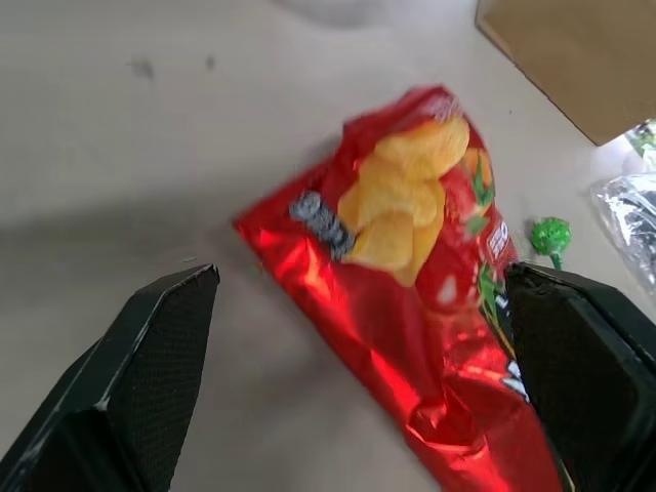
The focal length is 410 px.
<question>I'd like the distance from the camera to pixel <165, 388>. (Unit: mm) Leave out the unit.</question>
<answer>70</answer>
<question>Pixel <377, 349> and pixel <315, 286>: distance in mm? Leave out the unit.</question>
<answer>28</answer>
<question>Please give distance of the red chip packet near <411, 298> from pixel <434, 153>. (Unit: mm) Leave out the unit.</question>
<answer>61</answer>
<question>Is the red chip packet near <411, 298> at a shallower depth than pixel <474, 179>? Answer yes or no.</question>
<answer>yes</answer>
